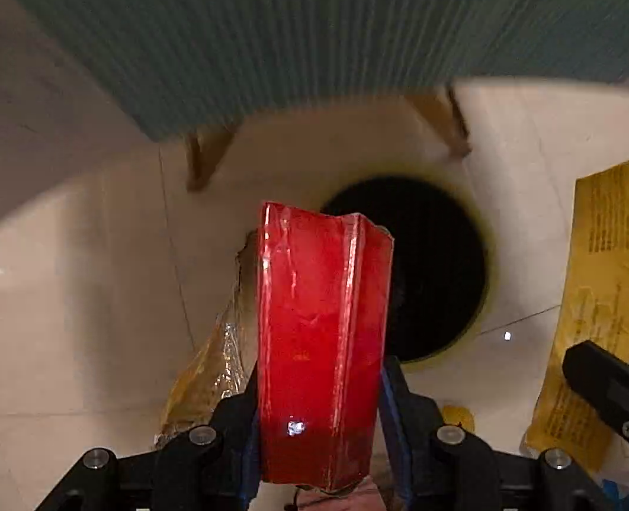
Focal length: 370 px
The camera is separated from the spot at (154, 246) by 69.2 cm.
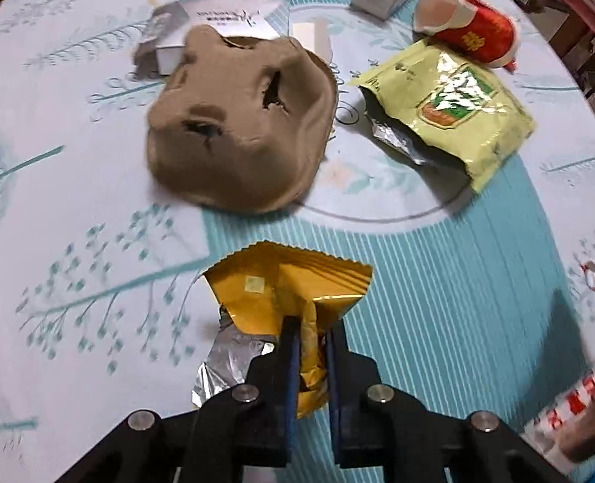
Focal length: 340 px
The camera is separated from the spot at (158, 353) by 15.4 cm.
